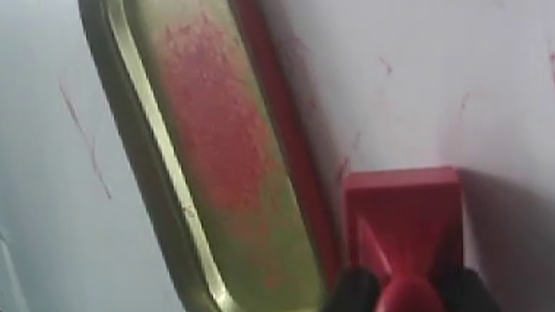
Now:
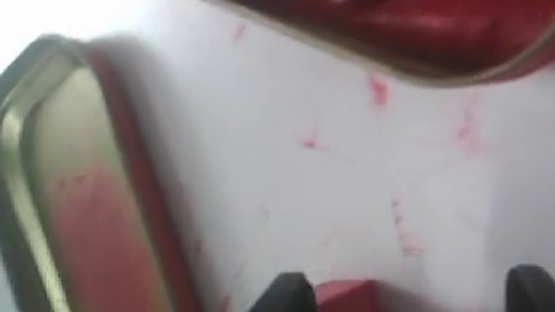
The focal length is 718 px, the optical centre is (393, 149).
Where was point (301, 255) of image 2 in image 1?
[431, 120]
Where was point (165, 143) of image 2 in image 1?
out of view
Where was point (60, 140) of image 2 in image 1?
out of view
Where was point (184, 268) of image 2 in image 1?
[298, 129]
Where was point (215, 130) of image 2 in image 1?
out of view
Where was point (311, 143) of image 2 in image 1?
out of view
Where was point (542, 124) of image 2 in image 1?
out of view
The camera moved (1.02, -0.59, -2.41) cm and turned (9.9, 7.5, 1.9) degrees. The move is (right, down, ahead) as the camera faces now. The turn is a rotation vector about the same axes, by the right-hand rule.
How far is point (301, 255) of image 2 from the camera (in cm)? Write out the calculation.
Match in image 1: (431, 120)
Lens distortion: small
Corrected for the turn = (431, 120) rotated by (-9.9, -7.5, -1.9) degrees = (338, 245)
Disparity in x = 338 − 301 = 37 px
Pixels from centre = 338 − 393 = -55 px
Depth = (focal length × move right − pixels from centre × move ahead) ÷ disparity = (718 × 1.02 − (-55) × (-2.41)) ÷ 37 = (732.36 − 132.55) ÷ 37 = 599.81 ÷ 37 = 16.2 cm
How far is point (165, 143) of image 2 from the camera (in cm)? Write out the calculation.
Match in image 1: out of view, so can't triangulate
Depth ≈ 19.0 cm
